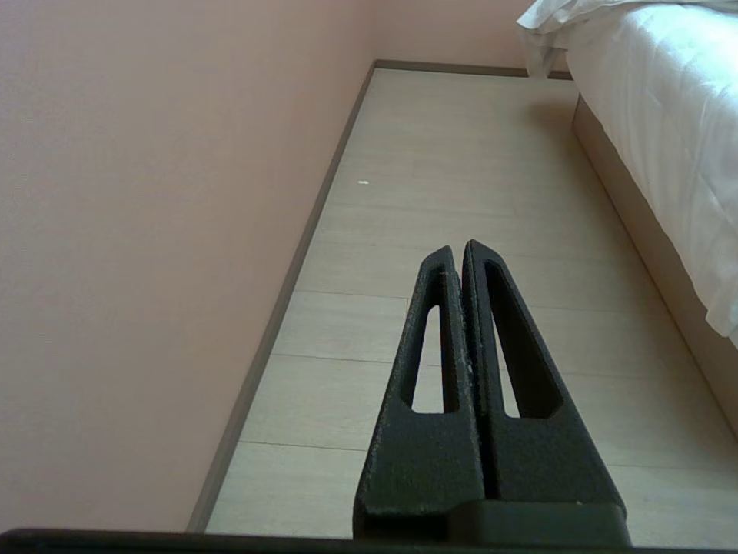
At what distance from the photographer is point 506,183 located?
1.557 metres

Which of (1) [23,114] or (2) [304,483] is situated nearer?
(1) [23,114]

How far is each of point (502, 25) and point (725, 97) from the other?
1.965 meters

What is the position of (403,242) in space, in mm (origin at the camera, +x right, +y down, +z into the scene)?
(89, -88, 1306)

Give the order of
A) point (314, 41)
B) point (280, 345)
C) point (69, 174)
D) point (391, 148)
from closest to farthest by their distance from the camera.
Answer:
point (69, 174), point (280, 345), point (314, 41), point (391, 148)

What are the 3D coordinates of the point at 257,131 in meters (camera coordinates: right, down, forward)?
(-0.189, -0.247, 0.884)

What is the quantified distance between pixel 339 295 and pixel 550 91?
1.674 metres

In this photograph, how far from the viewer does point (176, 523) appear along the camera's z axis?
663 mm

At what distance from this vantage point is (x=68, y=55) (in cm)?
42.4

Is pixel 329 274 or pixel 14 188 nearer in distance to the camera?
pixel 14 188

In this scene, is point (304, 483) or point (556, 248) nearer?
point (304, 483)

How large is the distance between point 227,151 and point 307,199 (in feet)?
1.675

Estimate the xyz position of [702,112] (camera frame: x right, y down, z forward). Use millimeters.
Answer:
(488, -241, 698)

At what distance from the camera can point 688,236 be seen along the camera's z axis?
2.303 feet

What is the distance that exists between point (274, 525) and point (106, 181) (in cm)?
53.2

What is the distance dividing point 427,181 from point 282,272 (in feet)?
2.181

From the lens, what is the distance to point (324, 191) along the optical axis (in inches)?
56.62

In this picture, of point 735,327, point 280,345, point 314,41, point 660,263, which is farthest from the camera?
point 314,41

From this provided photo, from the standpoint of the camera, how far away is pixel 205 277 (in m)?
0.709

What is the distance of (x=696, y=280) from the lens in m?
0.670

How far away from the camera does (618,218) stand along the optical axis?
139.7cm

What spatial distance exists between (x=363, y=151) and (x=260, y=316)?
3.043ft

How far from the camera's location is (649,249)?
1.187 metres
